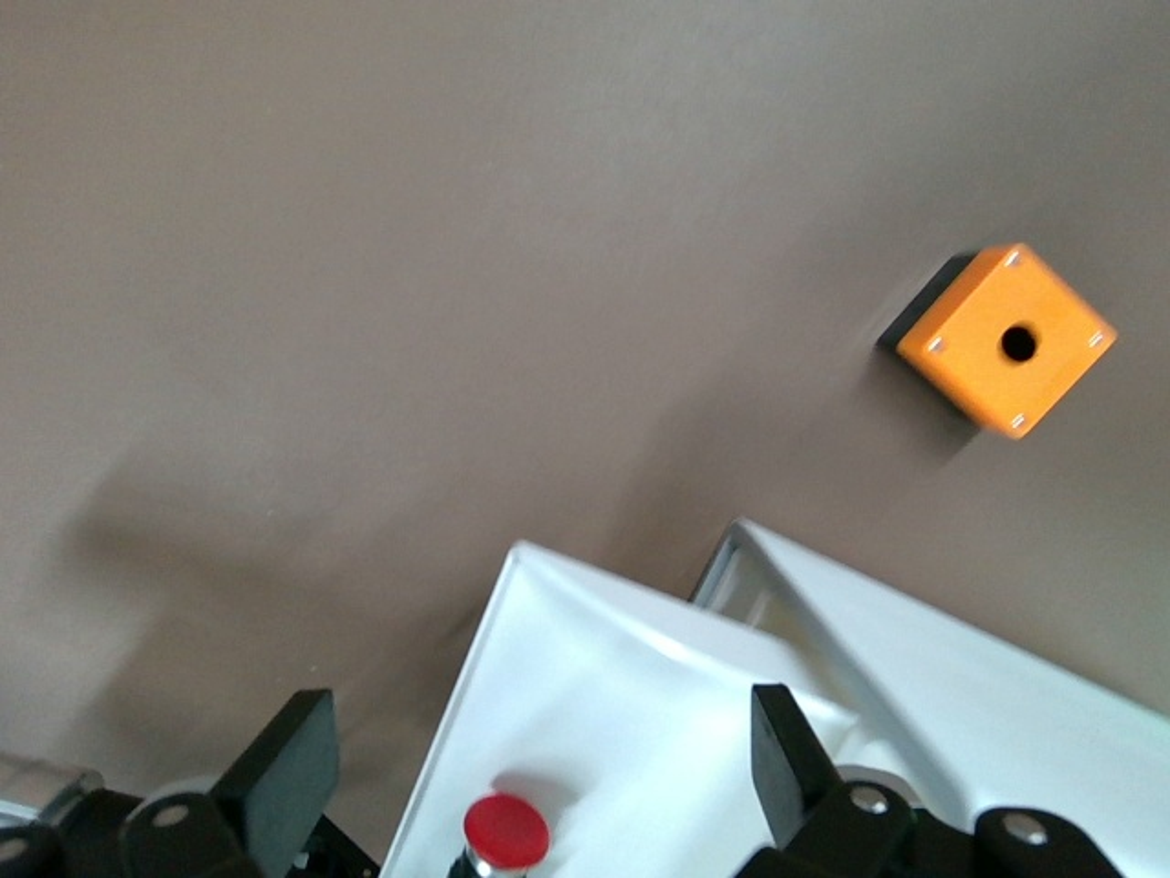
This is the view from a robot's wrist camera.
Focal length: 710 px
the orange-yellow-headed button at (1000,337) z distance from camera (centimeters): 37.5
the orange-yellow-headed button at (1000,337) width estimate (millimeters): 94
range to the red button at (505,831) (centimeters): 32.7
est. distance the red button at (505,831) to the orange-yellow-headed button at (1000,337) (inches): 14.0
